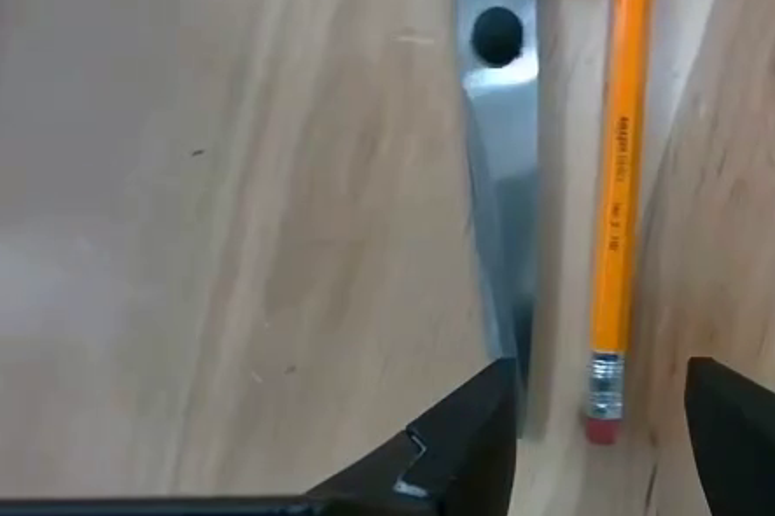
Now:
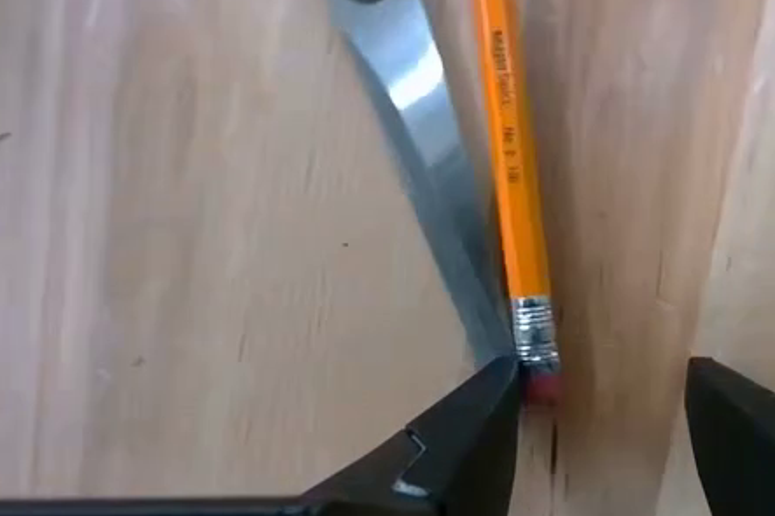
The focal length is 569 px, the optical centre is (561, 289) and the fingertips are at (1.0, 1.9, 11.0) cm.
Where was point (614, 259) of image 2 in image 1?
[726, 326]
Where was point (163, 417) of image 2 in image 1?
[303, 423]
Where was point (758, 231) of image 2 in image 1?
out of view
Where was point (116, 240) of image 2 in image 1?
[286, 256]
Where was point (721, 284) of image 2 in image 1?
out of view
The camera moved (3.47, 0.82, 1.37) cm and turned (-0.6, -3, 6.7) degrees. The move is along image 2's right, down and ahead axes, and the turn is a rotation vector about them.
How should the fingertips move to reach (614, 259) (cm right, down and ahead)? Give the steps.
In image 1: (726, 326)
Lens distortion: small
With the camera's turn undone = (726, 326) rotated by (0.6, 3, -6.7) degrees = (762, 299)
Shift in x = 762 - 614 = 148 px
Pixels from centre = 762 - 561 = 201 px
Depth = (focal length · move right - pixels from centre · move ahead) / shift = (569 · 3.47 - 201 · 1.37) / 148 = (1974.43 - 275.37) / 148 = 1699.06 / 148 = 11.5 cm
Right of the camera = (x - centre x) · depth / focal length = (614 - 561) · 11.5 / 569 = 1.1 cm
Down from the camera = (y - centre y) · depth / focal length = (259 - 289) · 11.5 / 569 = -0.6 cm
From the fingertips = (right, down, depth) - fingertips = (1.1, -0.6, 11.5) - (1.0, 1.9, 11.0) = (0.1, -2.5, 0.5) cm
Is that point where the fingertips would close? no
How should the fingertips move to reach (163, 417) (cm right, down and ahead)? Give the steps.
In image 1: (303, 423)
Lens distortion: small
With the camera's turn undone = (303, 423) rotated by (0.6, 3, -6.7) degrees = (355, 441)
Shift in x = 355 - 163 = 192 px
Pixels from centre = 355 - 561 = -206 px
Depth = (focal length · move right - pixels from centre · move ahead) / shift = (569 · 3.47 - (-206) · 1.37) / 192 = (1974.43 - (-282.22)) / 192 = 2256.65 / 192 = 11.8 cm
Right of the camera = (x - centre x) · depth / focal length = (163 - 561) · 11.8 / 569 = -8.3 cm
Down from the camera = (y - centre y) · depth / focal length = (417 - 289) · 11.8 / 569 = 2.7 cm
From the fingertips = (right, down, depth) - fingertips = (-8.3, 2.7, 11.8) - (1.0, 1.9, 11.0) = (-9.3, 0.8, 0.8) cm
Is that point where the fingertips would close? no
